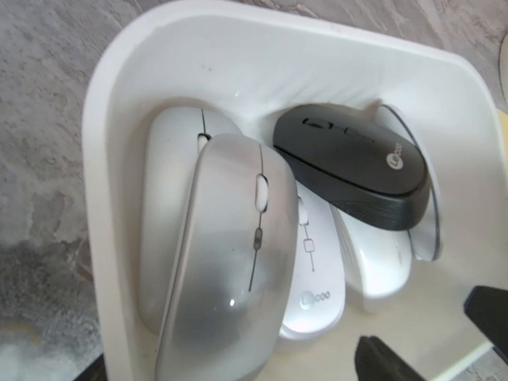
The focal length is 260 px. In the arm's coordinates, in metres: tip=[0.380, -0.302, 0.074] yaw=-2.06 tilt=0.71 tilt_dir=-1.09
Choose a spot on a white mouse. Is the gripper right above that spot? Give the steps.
White mouse: pixel (316, 301)
Where the gripper would land: (201, 304)
Offset right in the picture ~ 0.050 m
Offset up in the picture ~ 0.005 m
Picture right, in the arm's axes = (cos(yaw), sin(yaw)) = (cos(-2.06), sin(-2.06)) = (-0.470, -0.883)
Picture up, in the arm's axes = (-sin(yaw), cos(yaw)) = (0.883, -0.470)
Move = offset right * picture right + offset up * picture up = 0.050 * (-0.470, -0.883) + 0.005 * (0.883, -0.470) = (-0.019, -0.046) m
Target = tip + move = (0.380, -0.302) + (-0.019, -0.046) = (0.361, -0.348) m
Distance to move = sqrt((-0.019)**2 + (-0.046)**2) = 0.050 m
Lined up (within 0.02 m)? 0.050 >= 0.02, so no
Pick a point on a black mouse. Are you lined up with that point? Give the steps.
Black mouse: pixel (350, 159)
Where the gripper would land: (201, 304)
Offset right in the picture ~ 0.059 m
Offset up in the picture ~ 0.072 m
Picture right, in the arm's axes = (cos(yaw), sin(yaw)) = (cos(-2.06), sin(-2.06)) = (-0.470, -0.883)
Picture up, in the arm's axes = (-sin(yaw), cos(yaw)) = (0.883, -0.470)
Move = offset right * picture right + offset up * picture up = 0.059 * (-0.470, -0.883) + 0.072 * (0.883, -0.470) = (0.036, -0.086) m
Target = tip + move = (0.380, -0.302) + (0.036, -0.086) = (0.416, -0.388) m
Distance to move = sqrt(0.036**2 + (-0.086)**2) = 0.093 m
Lined up (within 0.02 m)? 0.093 >= 0.02, so no
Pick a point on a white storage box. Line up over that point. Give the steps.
White storage box: pixel (246, 60)
Where the gripper would land: (201, 304)
Offset right in the picture ~ 0.003 m
Offset up in the picture ~ 0.108 m
Picture right, in the arm's axes = (cos(yaw), sin(yaw)) = (cos(-2.06), sin(-2.06)) = (-0.470, -0.883)
Picture up, in the arm's axes = (-sin(yaw), cos(yaw)) = (0.883, -0.470)
Move = offset right * picture right + offset up * picture up = 0.003 * (-0.470, -0.883) + 0.108 * (0.883, -0.470) = (0.094, -0.053) m
Target = tip + move = (0.380, -0.302) + (0.094, -0.053) = (0.474, -0.355) m
Distance to move = sqrt(0.094**2 + (-0.053)**2) = 0.108 m
Lined up before moving (within 0.02 m)? 0.108 >= 0.02, so no
